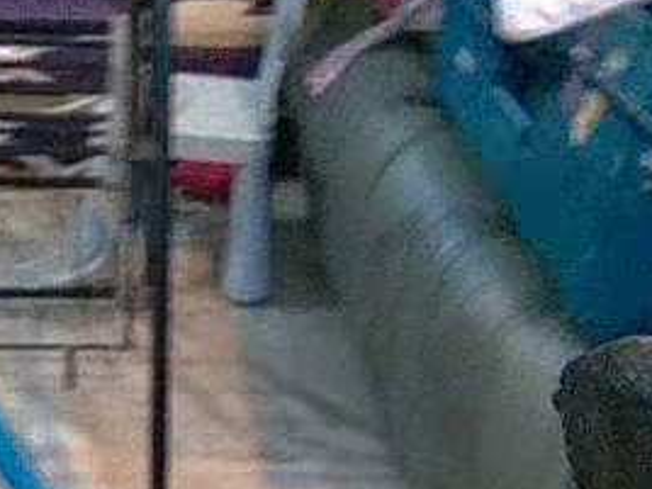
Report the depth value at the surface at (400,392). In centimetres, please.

109.3

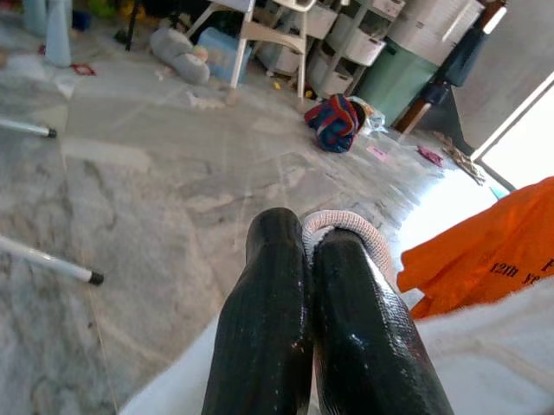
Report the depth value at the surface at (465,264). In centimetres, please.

60.4

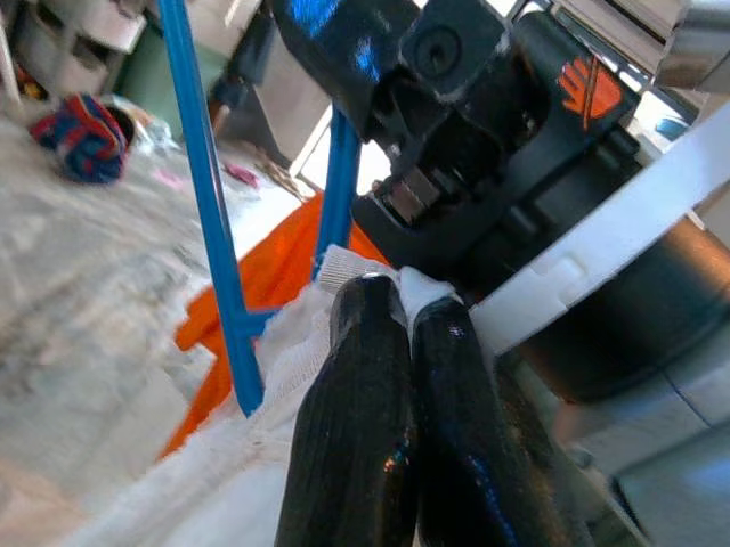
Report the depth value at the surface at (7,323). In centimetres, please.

98.3

